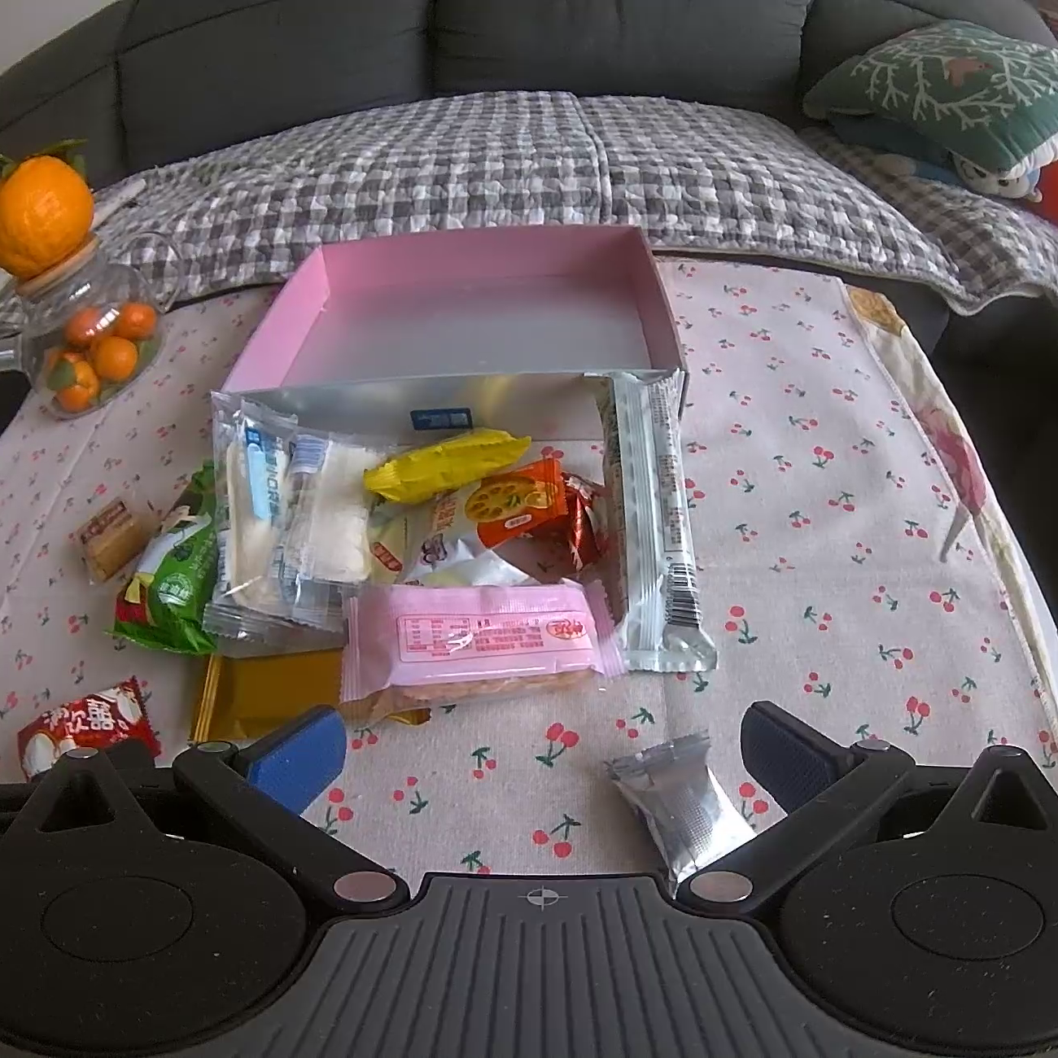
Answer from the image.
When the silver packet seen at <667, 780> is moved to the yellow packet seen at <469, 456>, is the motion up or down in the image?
up
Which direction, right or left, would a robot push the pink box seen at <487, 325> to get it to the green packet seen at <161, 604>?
left
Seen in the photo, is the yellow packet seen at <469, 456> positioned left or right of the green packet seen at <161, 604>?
right
